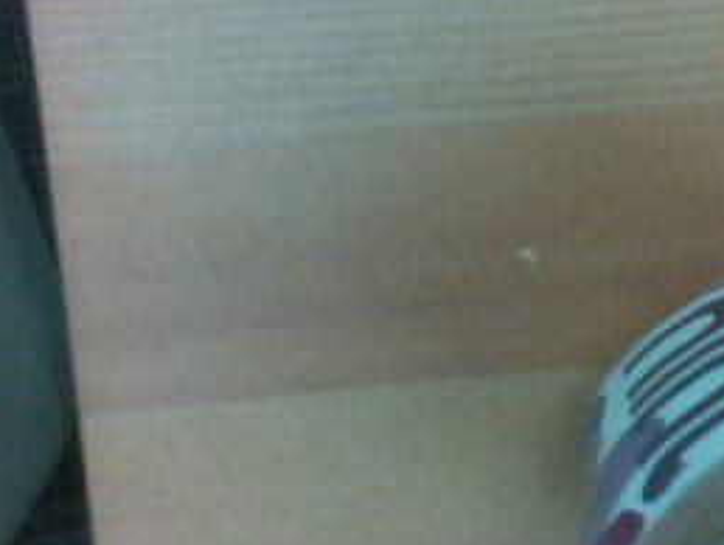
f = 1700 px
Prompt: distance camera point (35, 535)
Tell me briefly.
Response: The distance from the camera to point (35, 535) is 76 cm.

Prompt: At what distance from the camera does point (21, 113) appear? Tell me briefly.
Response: The camera is separated from point (21, 113) by 74 cm.

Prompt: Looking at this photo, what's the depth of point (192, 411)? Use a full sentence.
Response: From the look of it, point (192, 411) is 29 cm from the camera.

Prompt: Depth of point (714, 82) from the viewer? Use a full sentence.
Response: From where the picture was taken, point (714, 82) is about 28 cm away.

